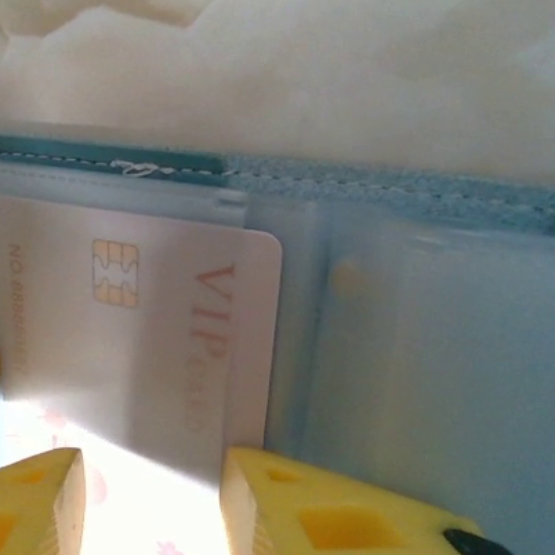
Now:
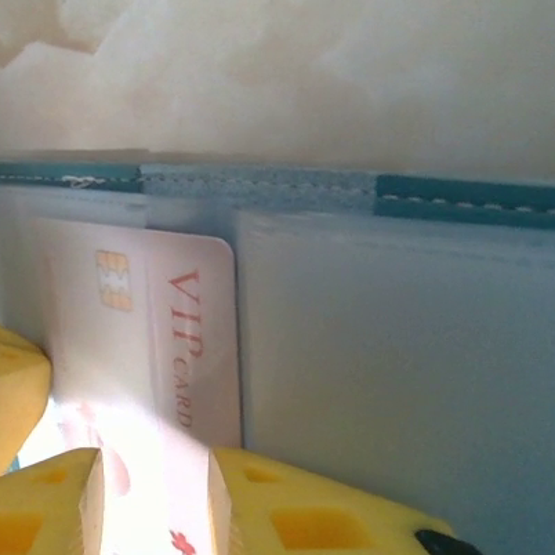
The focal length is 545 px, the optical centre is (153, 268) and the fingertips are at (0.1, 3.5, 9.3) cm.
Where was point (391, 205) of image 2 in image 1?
out of view
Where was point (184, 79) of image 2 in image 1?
[318, 66]
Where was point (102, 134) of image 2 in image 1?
[186, 126]
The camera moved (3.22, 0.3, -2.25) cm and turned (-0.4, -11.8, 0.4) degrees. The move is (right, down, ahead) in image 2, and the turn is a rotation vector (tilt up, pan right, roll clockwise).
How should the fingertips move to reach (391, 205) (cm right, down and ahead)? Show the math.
Same point in image 1: out of view, so can't triangulate
Depth by eye ≈ 7.5 cm
Right of the camera = (x − centre x) × depth ÷ focal length = (391 − 153) × 7.5 ÷ 545 = 3.3 cm
Down from the camera = (y − centre y) × depth ÷ focal length = (205 − 268) × 7.5 ÷ 545 = -0.9 cm
From the fingertips = (right, down, depth) − fingertips = (3.3, -0.9, 7.5) − (0.1, 3.5, 9.3) = (3.2, -4.4, -1.8) cm
Between the fingers? no
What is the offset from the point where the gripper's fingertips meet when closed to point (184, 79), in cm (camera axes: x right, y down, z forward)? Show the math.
Same point in image 1: (318, 66)
Lens distortion: small
With the camera's turn undone = (318, 66) rotated by (0.4, 11.8, -0.4) degrees = (450, 41)
Parallax in x = 450 − 184 = 266 px
Pixels from centre = 450 − 153 = 297 px
Depth = (focal length × move right − pixels from centre × move ahead) ÷ parallax = (545 × 3.22 − 297 × (-2.25)) ÷ 266 = (1754.9 − (-668.25)) ÷ 266 = 2423.15 ÷ 266 = 9.1 cm
Right of the camera = (x − centre x) × depth ÷ focal length = (184 − 153) × 9.1 ÷ 545 = 0.5 cm
Down from the camera = (y − centre y) × depth ÷ focal length = (79 − 268) × 9.1 ÷ 545 = -3.2 cm
From the fingertips = (right, down, depth) − fingertips = (0.5, -3.2, 9.1) − (0.1, 3.5, 9.3) = (0.4, -6.7, -0.2) cm
Between the fingers? no
